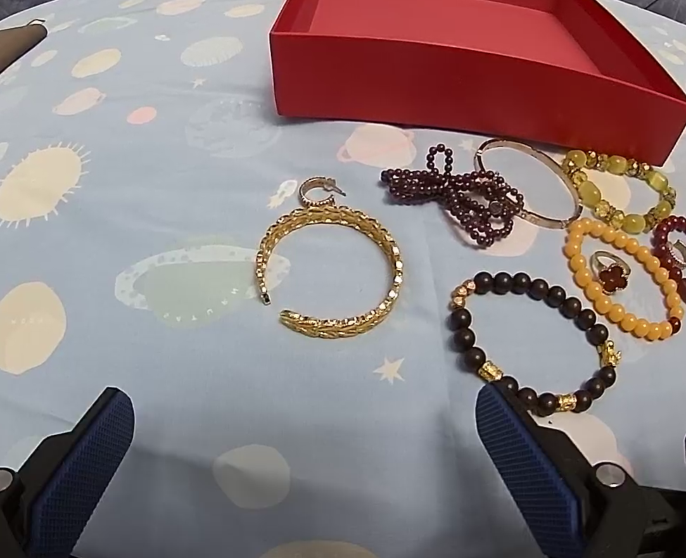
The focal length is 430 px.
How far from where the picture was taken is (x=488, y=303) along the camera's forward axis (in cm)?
16.0

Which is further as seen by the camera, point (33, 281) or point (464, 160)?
point (464, 160)

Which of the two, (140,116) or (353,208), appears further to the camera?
(140,116)

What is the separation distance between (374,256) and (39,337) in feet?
0.48

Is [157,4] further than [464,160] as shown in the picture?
Yes

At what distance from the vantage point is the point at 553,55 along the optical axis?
0.28 metres

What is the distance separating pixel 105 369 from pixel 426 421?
0.12 m

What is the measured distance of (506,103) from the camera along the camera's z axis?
0.654 feet

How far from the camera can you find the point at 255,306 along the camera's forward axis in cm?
16.1

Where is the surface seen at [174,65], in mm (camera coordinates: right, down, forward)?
(-118, -152, 264)

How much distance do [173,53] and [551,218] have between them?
280mm

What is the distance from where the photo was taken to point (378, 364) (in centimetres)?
14.9

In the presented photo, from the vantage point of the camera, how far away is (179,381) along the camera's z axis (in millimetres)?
143

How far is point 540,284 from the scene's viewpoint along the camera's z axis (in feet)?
0.52

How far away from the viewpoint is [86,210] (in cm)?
18.8

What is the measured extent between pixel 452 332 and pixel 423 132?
4.54 inches

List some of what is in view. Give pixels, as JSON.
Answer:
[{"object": "small hoop earring", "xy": [319, 192]}, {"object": "gold cuff bracelet", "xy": [333, 276]}]

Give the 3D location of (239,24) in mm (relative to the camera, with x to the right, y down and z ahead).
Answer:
(-80, -206, 300)
